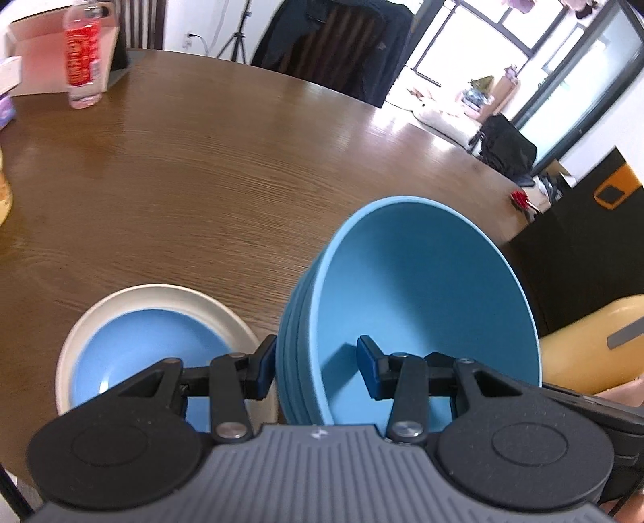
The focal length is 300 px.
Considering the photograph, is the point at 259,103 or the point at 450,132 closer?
the point at 259,103

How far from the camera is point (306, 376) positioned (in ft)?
0.302

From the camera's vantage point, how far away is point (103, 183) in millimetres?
299

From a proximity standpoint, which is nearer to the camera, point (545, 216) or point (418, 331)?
point (418, 331)

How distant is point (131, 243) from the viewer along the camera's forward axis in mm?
282

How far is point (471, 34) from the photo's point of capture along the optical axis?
7.992ft

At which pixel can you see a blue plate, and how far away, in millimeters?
(141,342), 222 millimeters

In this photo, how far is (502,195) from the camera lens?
0.665 meters

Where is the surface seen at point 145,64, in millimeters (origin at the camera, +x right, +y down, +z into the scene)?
(-374, -435, 448)

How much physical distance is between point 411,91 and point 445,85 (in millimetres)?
842

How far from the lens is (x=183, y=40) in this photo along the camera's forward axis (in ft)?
3.560

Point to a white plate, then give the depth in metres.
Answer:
(100, 314), 0.215 metres

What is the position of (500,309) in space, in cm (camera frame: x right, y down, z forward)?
(11.1, 2.5, 16.2)

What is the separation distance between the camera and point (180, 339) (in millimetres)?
234

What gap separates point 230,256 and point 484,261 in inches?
9.99

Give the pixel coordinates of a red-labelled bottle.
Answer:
[82,53]

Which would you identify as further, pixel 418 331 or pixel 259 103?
pixel 259 103

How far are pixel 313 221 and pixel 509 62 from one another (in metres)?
4.159

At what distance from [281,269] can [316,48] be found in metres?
1.088

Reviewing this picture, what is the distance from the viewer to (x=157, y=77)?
43.6 cm

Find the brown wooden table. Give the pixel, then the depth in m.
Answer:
[208,161], 0.374 m
